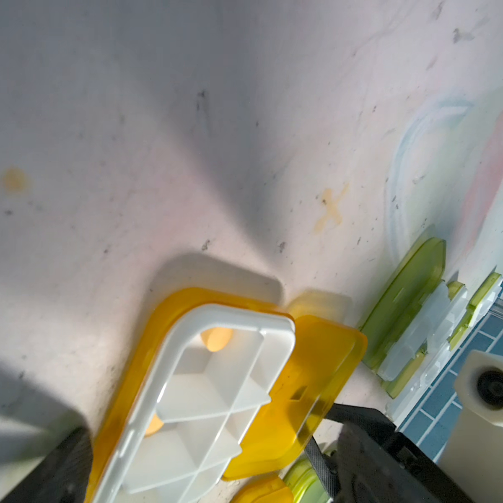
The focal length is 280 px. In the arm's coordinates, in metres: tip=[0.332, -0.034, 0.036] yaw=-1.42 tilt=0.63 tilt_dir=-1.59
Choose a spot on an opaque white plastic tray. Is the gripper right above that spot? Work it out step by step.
Opaque white plastic tray: pixel (205, 418)
Where the gripper would land: (208, 420)
Error right in the image ~ -0.002 m
Error up in the image ~ 0.002 m
Image right, in the arm's axes = (cos(yaw), sin(yaw)) = (cos(-1.42), sin(-1.42)) = (0.150, -0.989)
Image up, in the arm's axes = (-sin(yaw), cos(yaw)) = (0.989, 0.150)
Move = error right * image right + error up * image up = -0.002 * (0.150, -0.989) + 0.002 * (0.989, 0.150) = (0.002, 0.002) m
Target = tip + move = (0.332, -0.034) + (0.002, 0.002) = (0.334, -0.032) m
Length of the move = sqrt(0.002**2 + 0.002**2) = 0.003 m
Lined up (within 0.02 m)? 0.003 < 0.02, so yes
